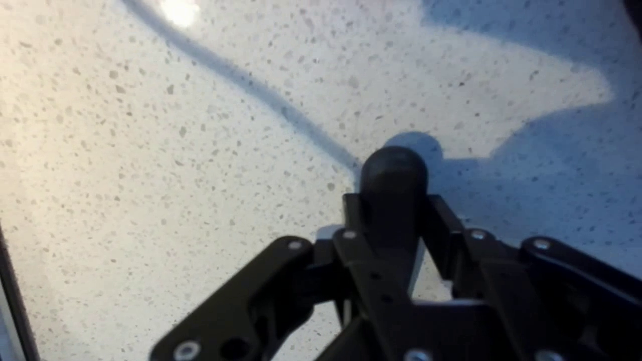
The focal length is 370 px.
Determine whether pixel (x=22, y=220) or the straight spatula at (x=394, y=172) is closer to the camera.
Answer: The straight spatula at (x=394, y=172)
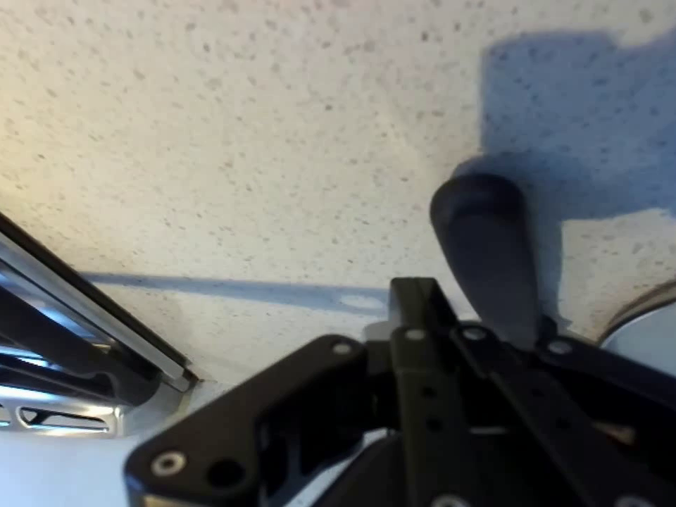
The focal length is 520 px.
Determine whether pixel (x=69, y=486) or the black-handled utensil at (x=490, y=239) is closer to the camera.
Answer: The black-handled utensil at (x=490, y=239)
